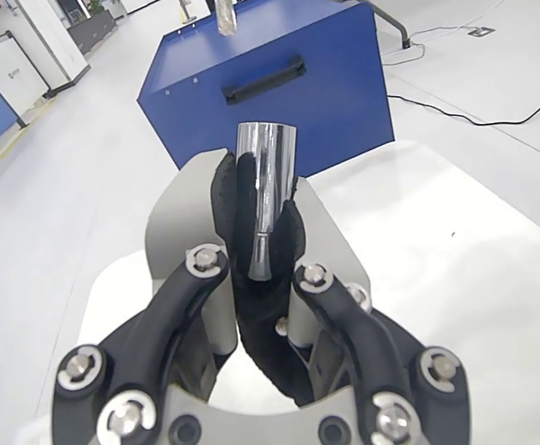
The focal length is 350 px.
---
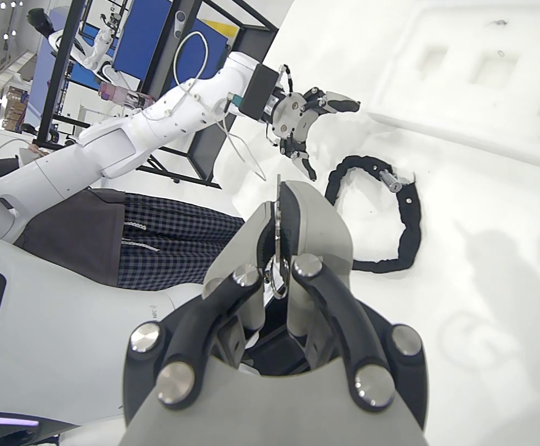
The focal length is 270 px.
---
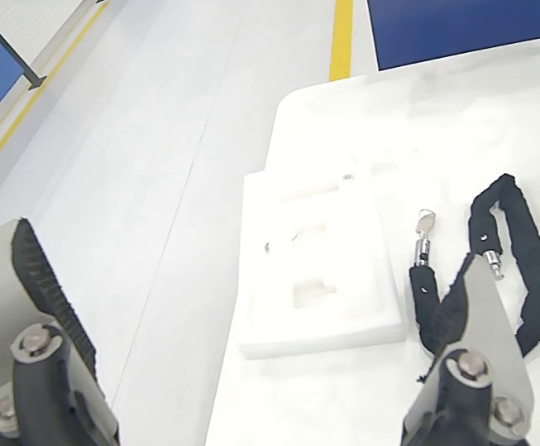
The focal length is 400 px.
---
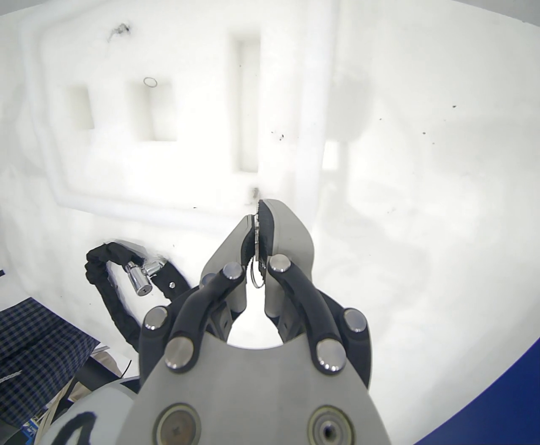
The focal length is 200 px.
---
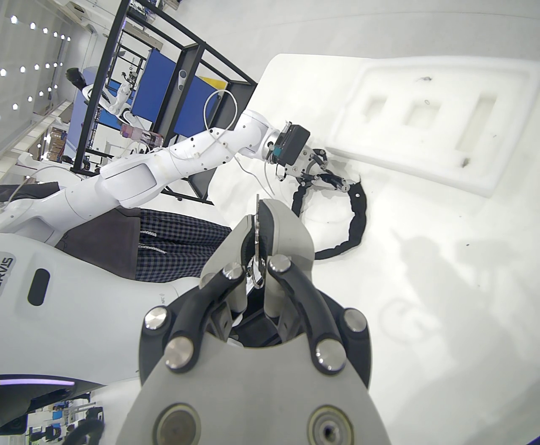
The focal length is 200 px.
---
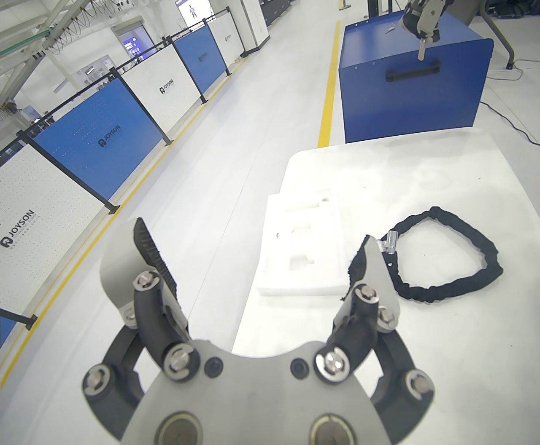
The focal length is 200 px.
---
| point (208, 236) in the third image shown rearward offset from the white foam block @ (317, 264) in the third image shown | 3.4 feet |
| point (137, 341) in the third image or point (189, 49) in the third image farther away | point (189, 49) in the third image |
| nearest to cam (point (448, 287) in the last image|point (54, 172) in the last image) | point (448, 287) in the last image |
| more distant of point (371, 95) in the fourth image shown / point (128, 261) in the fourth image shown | point (128, 261) in the fourth image shown |
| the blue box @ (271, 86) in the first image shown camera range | 1.8 feet |
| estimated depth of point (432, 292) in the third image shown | 1.5 feet |
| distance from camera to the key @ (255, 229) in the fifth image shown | 0.4 feet |
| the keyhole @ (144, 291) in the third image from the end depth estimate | 0.8 feet |
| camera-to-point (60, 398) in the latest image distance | 4.0 feet |
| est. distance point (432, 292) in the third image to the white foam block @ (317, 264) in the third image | 0.5 feet |
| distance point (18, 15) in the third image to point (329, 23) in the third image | 8.9 feet |
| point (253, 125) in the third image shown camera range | 6.2 feet |
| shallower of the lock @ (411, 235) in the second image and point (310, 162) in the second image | the lock @ (411, 235) in the second image |
